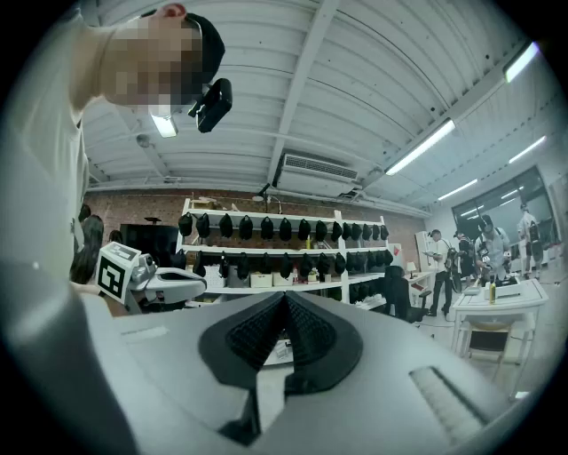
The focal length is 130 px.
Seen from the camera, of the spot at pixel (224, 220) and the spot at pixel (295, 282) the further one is the spot at pixel (295, 282).
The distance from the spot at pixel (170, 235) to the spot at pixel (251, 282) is 113 centimeters.
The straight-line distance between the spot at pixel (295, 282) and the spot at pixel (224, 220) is 110 centimeters.
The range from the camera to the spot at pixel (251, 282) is 135 centimeters.
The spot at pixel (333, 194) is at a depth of 244 centimeters.
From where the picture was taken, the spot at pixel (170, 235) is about 133 centimeters away.
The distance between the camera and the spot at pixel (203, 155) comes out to 186 centimeters.
